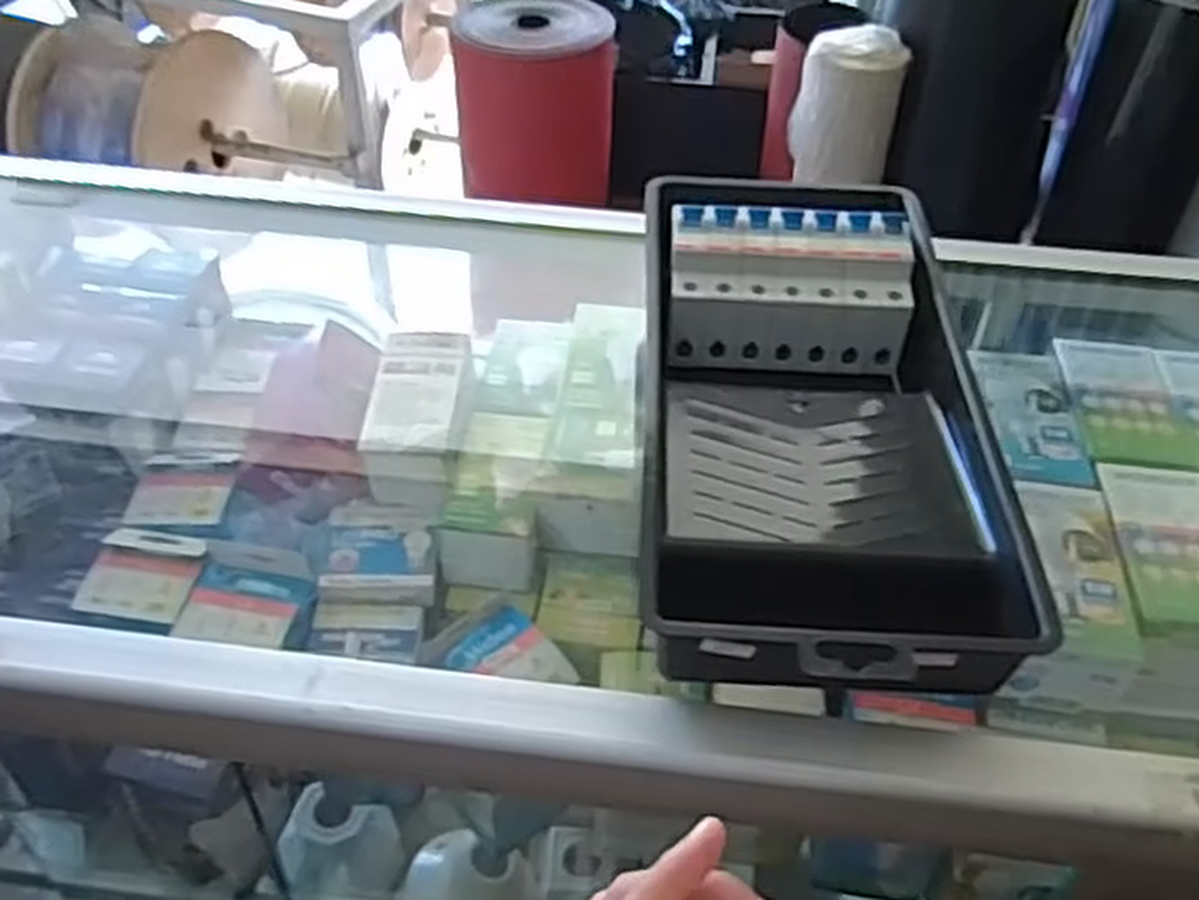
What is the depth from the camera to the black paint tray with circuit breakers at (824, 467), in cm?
50.9
